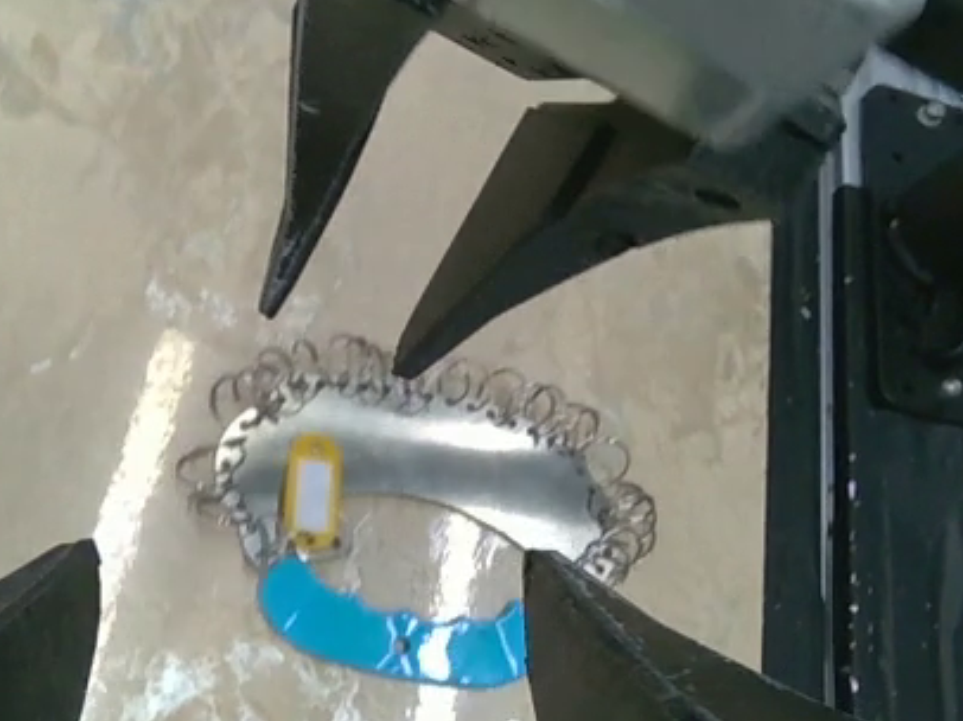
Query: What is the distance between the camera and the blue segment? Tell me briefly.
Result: The camera is separated from the blue segment by 36.7cm.
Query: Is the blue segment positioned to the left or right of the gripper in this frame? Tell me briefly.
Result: Relative to the end effector, the blue segment falls on the right.
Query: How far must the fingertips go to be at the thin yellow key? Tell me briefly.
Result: The gap from the gripper tips to the thin yellow key is around 23.0cm.
